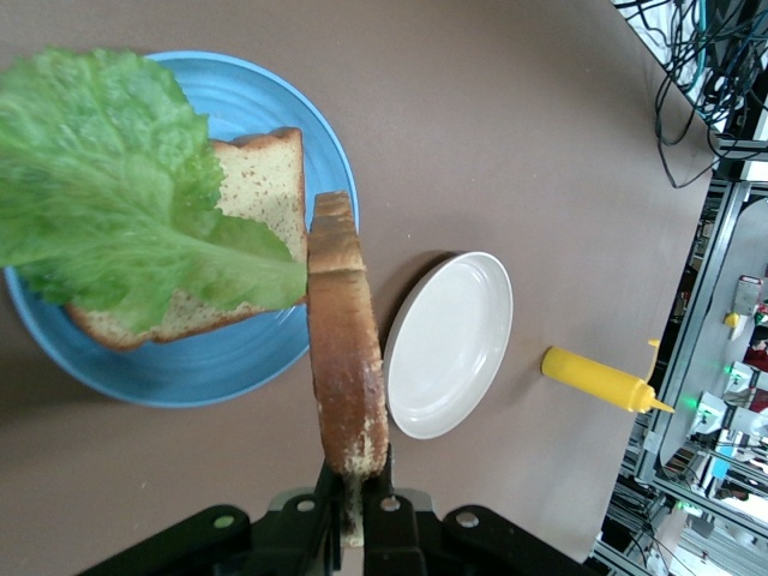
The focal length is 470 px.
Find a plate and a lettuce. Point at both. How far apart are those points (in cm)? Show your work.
Plate: pixel (449, 336), depth: about 50.3 cm
Lettuce: pixel (113, 222), depth: about 19.9 cm
Difference across the image: about 20.1 cm
Depth difference = 50.3 - 19.9 = 30.4 cm
Total distance = sqrt(difference across the image^2 + depth difference^2) = sqrt(20.1^2 + 30.4^2) = 36.4 cm
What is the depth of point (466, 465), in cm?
62.9
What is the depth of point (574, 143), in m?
0.594
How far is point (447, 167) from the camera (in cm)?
42.8
